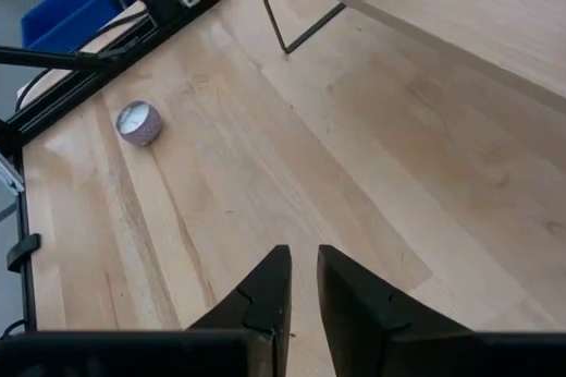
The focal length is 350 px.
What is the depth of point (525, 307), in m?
0.266
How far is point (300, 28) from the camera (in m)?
0.499
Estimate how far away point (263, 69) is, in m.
0.491
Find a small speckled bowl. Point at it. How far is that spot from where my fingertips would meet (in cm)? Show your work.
Where the fingertips would meet: pixel (301, 257), depth ≈ 10.9 cm
Small speckled bowl: pixel (140, 136), depth ≈ 49.0 cm
Forward = object depth - fingertip depth = 49.0 - 10.9 = 38.1 cm
Right of the fingertips ≈ -18.7 cm
Down from the fingertips ≈ -10.3 cm
Straight-line distance = √(forward² + right² + down²) = √(38.1² + (-18.7)² + (-10.3)²) = 43.7 cm
